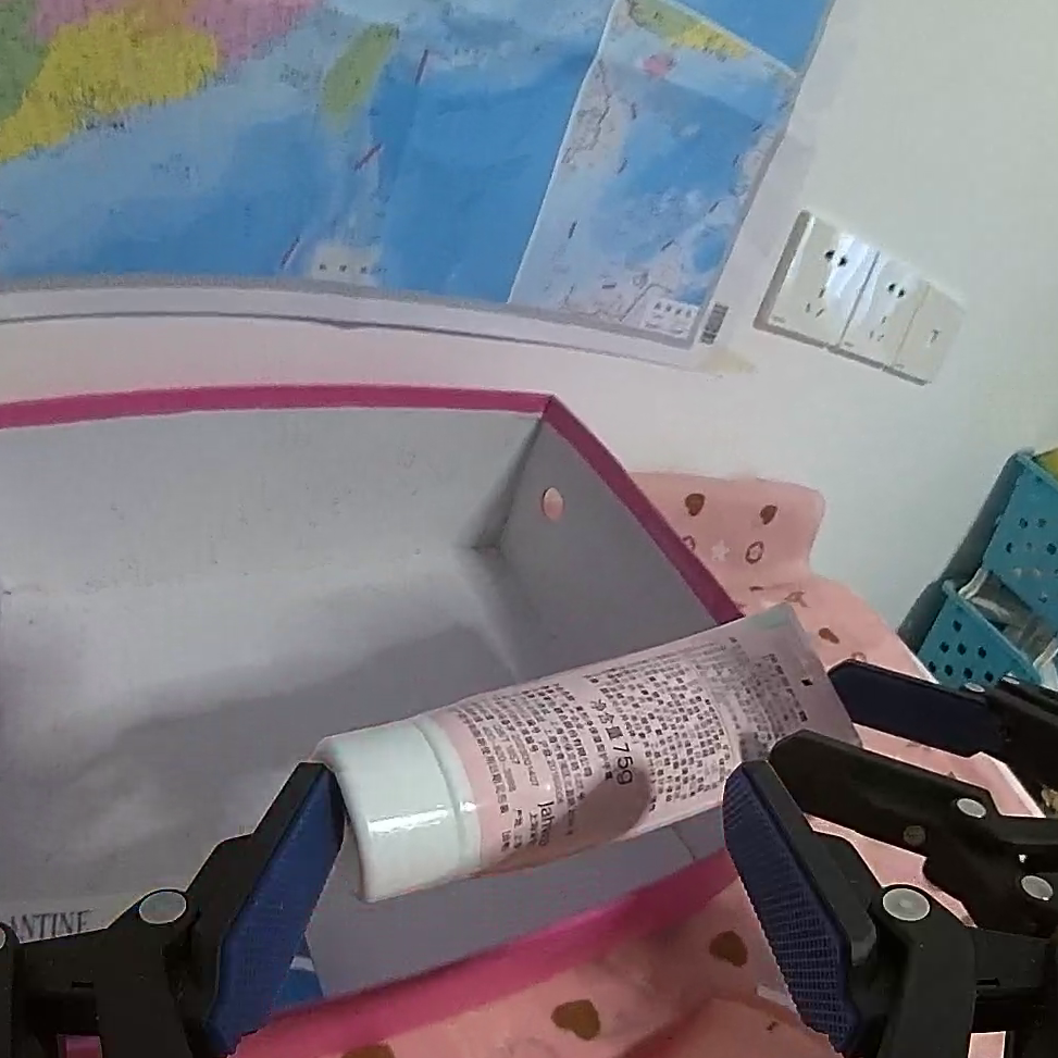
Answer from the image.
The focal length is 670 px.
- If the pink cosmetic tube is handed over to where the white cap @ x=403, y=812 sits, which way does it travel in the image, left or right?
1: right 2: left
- 2: left
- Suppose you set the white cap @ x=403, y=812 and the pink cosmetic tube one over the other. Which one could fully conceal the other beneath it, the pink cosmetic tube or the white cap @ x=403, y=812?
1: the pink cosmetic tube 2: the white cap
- 1: the pink cosmetic tube
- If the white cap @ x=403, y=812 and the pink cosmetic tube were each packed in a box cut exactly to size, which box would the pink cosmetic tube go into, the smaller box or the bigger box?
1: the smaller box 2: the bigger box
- 2: the bigger box
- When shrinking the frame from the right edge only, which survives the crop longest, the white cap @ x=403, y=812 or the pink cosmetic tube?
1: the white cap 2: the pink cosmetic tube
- 1: the white cap
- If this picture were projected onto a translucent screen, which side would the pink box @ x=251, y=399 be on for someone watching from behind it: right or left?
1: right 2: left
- 1: right
